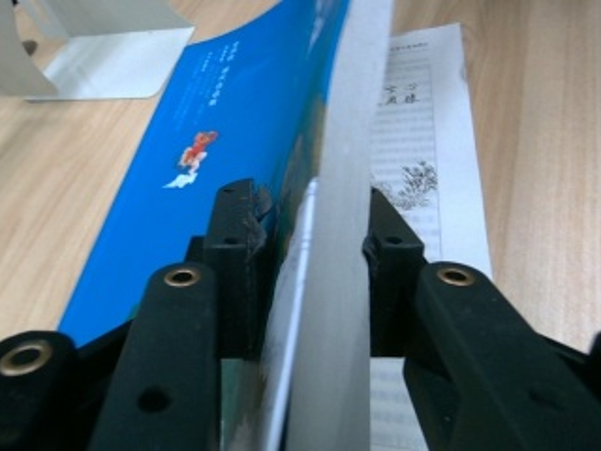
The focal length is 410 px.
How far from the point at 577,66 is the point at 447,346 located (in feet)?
0.752

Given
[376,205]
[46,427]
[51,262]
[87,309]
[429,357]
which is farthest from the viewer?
[51,262]

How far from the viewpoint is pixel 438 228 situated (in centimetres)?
18.9

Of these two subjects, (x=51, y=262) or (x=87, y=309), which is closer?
(x=87, y=309)

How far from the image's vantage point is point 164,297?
2.68 inches

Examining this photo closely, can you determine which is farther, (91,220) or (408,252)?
(91,220)

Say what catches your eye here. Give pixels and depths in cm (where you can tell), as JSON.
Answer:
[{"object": "cover", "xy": [228, 141]}, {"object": "white book", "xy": [423, 121], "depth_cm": 22.7}]

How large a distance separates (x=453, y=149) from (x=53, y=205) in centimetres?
23.7

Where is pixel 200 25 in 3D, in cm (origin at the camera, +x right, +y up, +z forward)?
(-8.4, 16.6, 33.1)

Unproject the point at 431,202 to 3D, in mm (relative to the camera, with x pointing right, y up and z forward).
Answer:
(61, 11, 197)

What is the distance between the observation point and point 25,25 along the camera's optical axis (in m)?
0.403

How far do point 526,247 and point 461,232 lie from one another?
1.02 inches

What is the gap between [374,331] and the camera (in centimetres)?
8.5

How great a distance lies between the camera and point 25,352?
0.188 ft

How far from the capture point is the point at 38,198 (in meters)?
0.252

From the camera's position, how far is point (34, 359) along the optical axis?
2.29 inches

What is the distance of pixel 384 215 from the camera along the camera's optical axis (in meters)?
0.092

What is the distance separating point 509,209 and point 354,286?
5.41 inches
